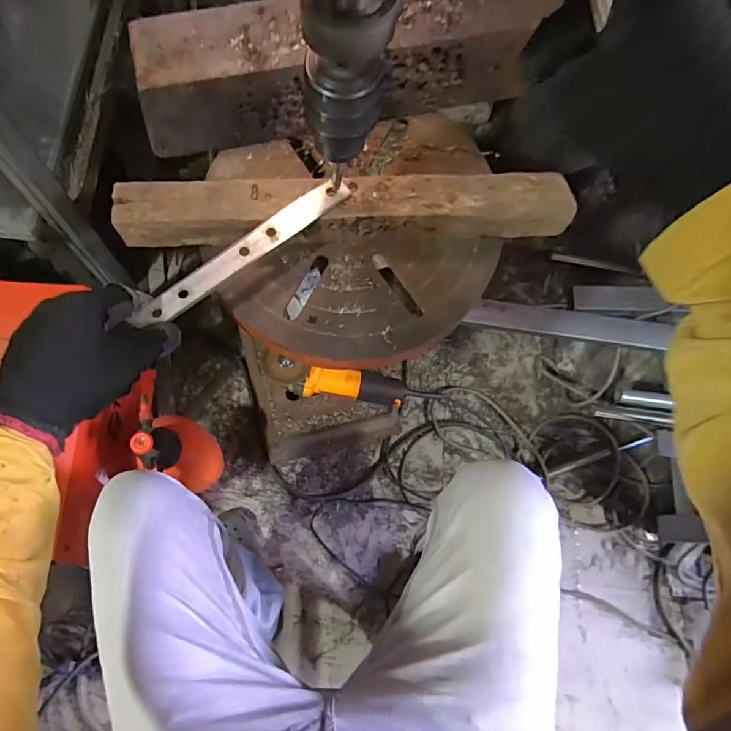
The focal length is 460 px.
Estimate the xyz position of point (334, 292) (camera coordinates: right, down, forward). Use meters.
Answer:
(-0.036, -0.070, 0.477)

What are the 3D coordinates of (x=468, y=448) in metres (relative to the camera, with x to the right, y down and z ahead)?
(0.219, 0.192, 1.055)

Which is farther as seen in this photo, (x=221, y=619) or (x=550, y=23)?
(x=221, y=619)

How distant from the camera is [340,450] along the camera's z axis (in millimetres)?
1019

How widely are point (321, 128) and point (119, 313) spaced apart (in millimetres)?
216

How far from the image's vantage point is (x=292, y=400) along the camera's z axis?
0.929 m

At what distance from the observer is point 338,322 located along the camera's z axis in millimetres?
468

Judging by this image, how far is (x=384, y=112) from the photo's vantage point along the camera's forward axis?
54.8 cm

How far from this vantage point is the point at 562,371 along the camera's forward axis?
3.802 feet

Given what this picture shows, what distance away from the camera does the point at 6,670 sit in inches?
9.64

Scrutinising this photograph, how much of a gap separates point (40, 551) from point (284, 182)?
1.266ft

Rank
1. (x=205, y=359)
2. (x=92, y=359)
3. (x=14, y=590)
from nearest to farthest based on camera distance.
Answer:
(x=14, y=590) < (x=92, y=359) < (x=205, y=359)

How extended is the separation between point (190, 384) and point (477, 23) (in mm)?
835

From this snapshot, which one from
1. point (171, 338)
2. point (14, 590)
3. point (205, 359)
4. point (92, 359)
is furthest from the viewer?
point (205, 359)

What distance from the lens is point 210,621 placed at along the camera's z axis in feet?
1.396

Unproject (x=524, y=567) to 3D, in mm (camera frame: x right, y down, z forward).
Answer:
(161, 213, 485)

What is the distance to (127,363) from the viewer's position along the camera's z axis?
0.351m

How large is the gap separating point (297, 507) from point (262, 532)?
9.4 cm

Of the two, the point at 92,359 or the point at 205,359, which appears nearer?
the point at 92,359

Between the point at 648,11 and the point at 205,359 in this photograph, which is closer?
the point at 648,11

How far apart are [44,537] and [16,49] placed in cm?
107.0

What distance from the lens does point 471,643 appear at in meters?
0.450

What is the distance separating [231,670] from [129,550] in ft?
0.520
